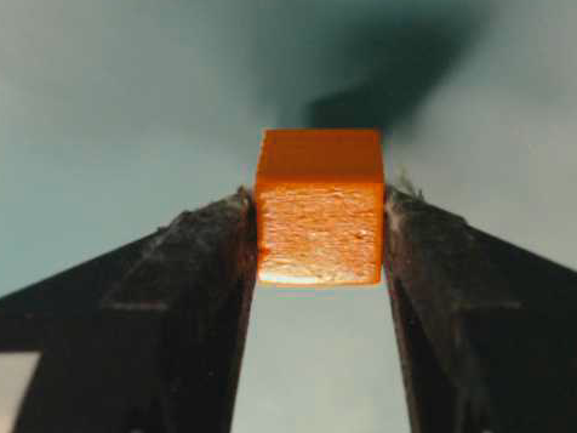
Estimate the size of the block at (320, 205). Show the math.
Physical size ~ 3.1 cm
Edges: (320, 129), (320, 285)
Size in pixels = 285 - 129 = 156 px
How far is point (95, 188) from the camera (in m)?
0.198
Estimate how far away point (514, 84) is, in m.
0.182
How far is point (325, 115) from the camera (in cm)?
18.6
